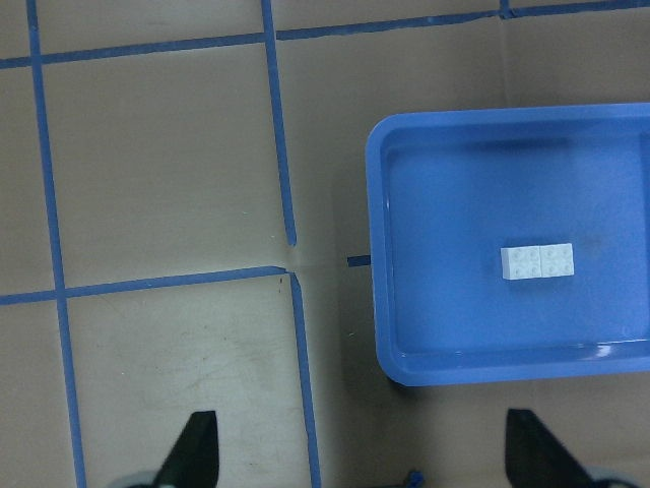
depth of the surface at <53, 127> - 484mm
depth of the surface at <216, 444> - 147mm
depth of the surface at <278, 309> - 488mm
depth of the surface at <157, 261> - 487mm
